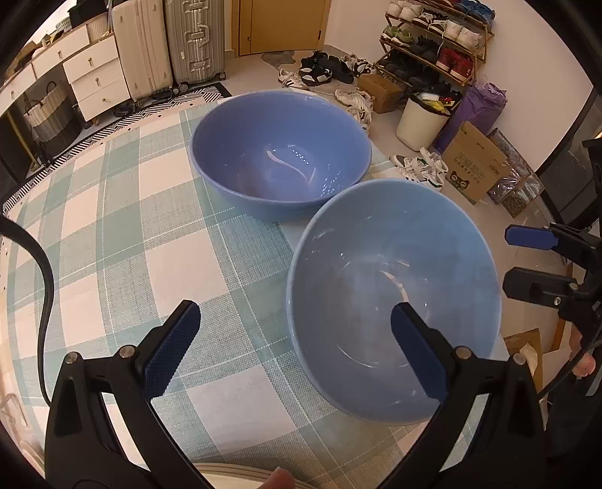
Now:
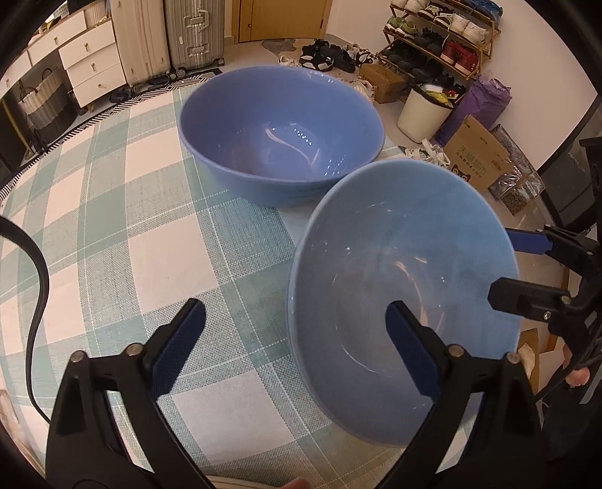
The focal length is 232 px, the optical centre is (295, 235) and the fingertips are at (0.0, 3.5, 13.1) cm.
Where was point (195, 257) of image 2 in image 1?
[207, 267]
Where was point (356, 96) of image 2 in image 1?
[348, 118]
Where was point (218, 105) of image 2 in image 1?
[224, 130]
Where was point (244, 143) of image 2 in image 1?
[248, 166]
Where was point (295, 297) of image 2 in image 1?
[292, 300]
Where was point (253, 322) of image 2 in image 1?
[260, 322]
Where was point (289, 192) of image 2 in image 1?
[290, 209]
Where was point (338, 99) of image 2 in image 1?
[330, 122]
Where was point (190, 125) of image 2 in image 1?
[200, 149]
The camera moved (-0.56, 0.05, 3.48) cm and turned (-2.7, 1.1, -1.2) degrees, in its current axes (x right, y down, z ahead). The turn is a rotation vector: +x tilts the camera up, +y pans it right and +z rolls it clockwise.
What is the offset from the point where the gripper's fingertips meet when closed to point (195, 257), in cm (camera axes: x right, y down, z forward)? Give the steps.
Match in image 1: (207, 267)
Lens distortion: small
Without the rotation = (207, 267) rotated by (2.7, -1.1, 1.2) degrees = (202, 254)
Shift in x = 202 − 195 = 7 px, too small to triangulate
Estimated depth ≈ 23.2 cm
Right of the camera ≈ -10.7 cm
Down from the camera ≈ 2.3 cm
Offset = (right, down, depth) − fingertips = (-10.7, 2.3, 23.2) − (0.0, 3.5, 13.1) = (-10.7, -1.2, 10.1) cm
Between the fingers? no
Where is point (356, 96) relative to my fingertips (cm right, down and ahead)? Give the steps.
Match in image 1: (348, 118)
Lens distortion: too large to triangulate
Estimated depth ≈ 25.0 cm
Right of the camera ≈ 7.8 cm
Down from the camera ≈ -17.8 cm
Offset = (right, down, depth) − fingertips = (7.8, -17.8, 25.0) − (0.0, 3.5, 13.1) = (7.8, -21.3, 11.9) cm
Between the fingers? no
